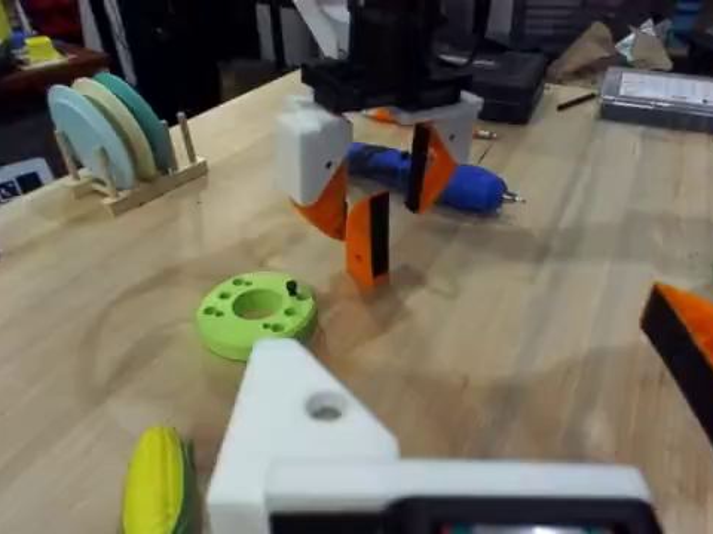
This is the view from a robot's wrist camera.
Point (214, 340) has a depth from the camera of 15.5 inches.
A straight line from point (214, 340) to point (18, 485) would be 5.4 inches long.
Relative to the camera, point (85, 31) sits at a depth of 108.5 inches.
